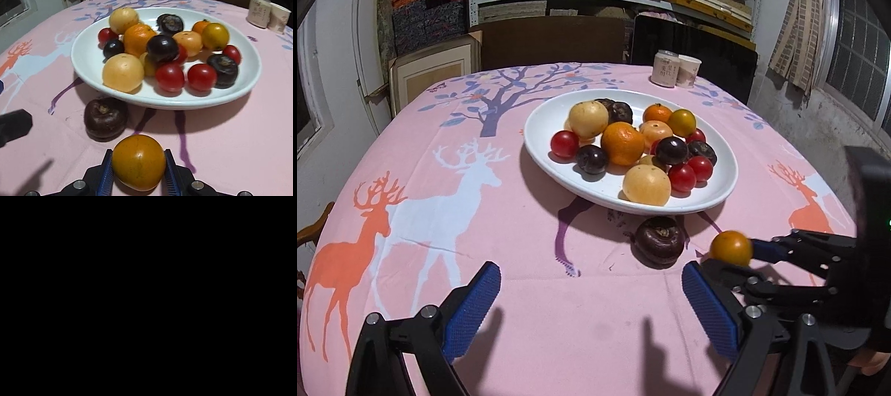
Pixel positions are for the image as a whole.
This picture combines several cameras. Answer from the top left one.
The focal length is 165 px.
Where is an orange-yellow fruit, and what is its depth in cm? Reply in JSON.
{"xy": [138, 165], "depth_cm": 9.3}
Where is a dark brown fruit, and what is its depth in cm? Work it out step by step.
Position in the image: (104, 119)
Edge pixels: (83, 119), (128, 119)
Size in pixels = 128 − 83 = 45 px
Physical size ≈ 4.1 cm
Depth = focal length × physical size ÷ size in pixels = 165 × 4.1 ÷ 45 = 15.0 cm
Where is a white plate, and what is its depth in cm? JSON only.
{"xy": [249, 69], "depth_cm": 16.6}
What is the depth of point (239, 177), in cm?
11.4
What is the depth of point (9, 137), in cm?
7.7
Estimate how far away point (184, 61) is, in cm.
18.2
